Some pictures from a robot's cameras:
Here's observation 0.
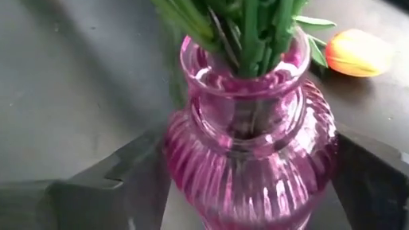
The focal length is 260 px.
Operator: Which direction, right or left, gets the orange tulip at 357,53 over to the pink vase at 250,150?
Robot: left
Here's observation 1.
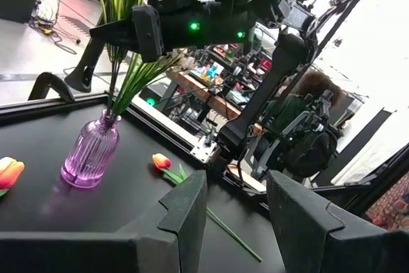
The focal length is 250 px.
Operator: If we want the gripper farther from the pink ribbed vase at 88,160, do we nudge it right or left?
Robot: right
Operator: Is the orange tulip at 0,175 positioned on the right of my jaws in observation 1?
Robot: nope
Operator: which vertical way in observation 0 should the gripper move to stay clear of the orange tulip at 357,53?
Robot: down
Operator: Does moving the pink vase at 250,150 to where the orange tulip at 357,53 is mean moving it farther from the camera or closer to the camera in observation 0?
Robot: farther
